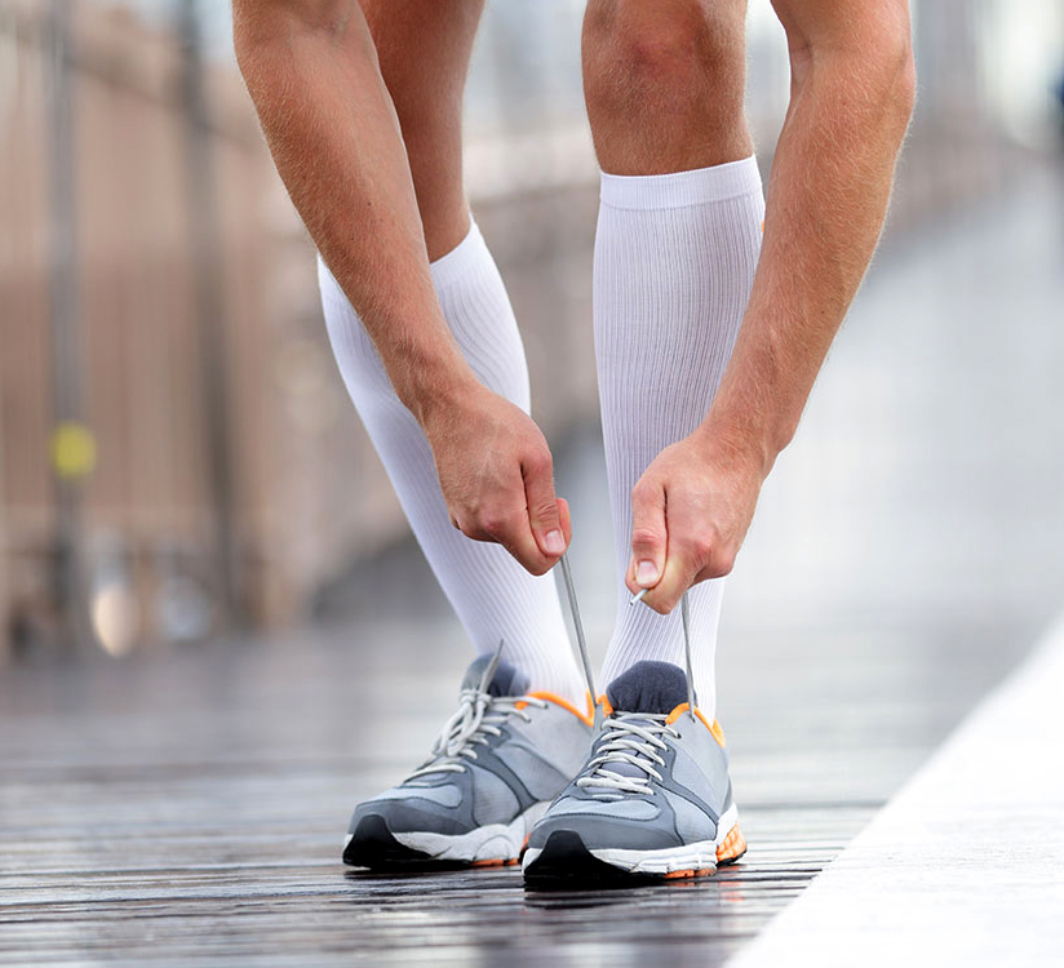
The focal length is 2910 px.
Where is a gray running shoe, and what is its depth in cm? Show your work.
Location: (475, 778)
Edge pixels: (359, 866), (563, 701)
Span in the image = √((563 − 359)² + (866 − 701)²) = 262 px
Real span ≈ 18.8 cm
Distance from the camera = focal length × real span ÷ span in the image = 2910 × 18.8 ÷ 262 = 208.8 cm
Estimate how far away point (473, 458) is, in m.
1.89
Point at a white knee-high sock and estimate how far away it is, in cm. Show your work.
Location: (668, 359)
Edge pixels: (648, 657), (679, 173)
Span in the image = √((679 − 648)² + (657 − 173)²) = 485 px
Real span ≈ 34.3 cm
Distance from the camera = focal length × real span ÷ span in the image = 2910 × 34.3 ÷ 485 = 205.8 cm
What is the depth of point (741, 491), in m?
1.87
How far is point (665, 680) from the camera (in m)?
2.04
